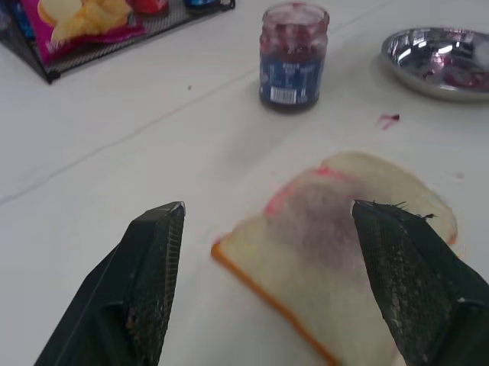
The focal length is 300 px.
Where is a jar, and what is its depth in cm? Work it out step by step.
Location: (294, 37)
Edges: (260, 54), (324, 58)
Span in pixels = √((324 − 260)² + (58 − 54)²) = 64 px
True span ≈ 5.4 cm
Distance from the camera = focal length × true span / span in pixels = 300 × 5.4 / 64 = 25.3 cm
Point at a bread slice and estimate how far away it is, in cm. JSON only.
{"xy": [296, 253], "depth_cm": 17.4}
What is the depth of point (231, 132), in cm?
27.1
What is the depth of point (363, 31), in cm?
40.7
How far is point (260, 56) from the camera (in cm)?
26.3
